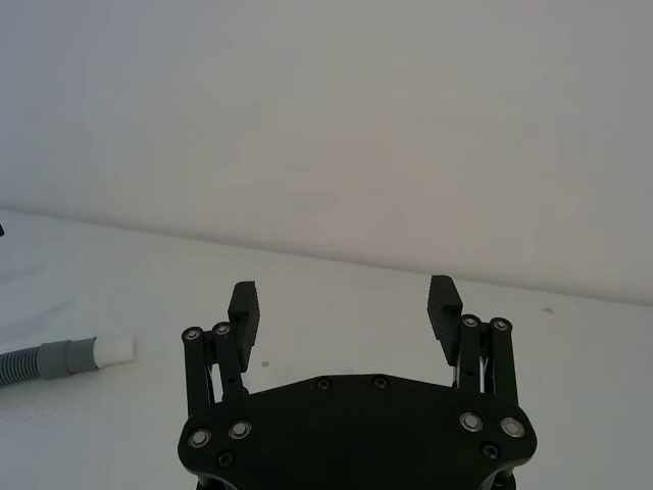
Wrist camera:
Guess how far the spot at pixel [487, 436] is from the lens. No need to be exact.

That's 4 inches.

Can you tell if the spot at pixel [305, 208] is more than 8.1 inches away from the camera? Return a boolean.

true

Which would the camera see as farther away: the spot at pixel [171, 317] or the spot at pixel [304, 203]?

That's the spot at pixel [304, 203].

Check which of the spot at pixel [572, 441] and the spot at pixel [545, 134] is farther from the camera.

Probably the spot at pixel [545, 134].

Checking: how far is the spot at pixel [375, 342] from my camera right now? No need to be exact.

13 inches from the camera.

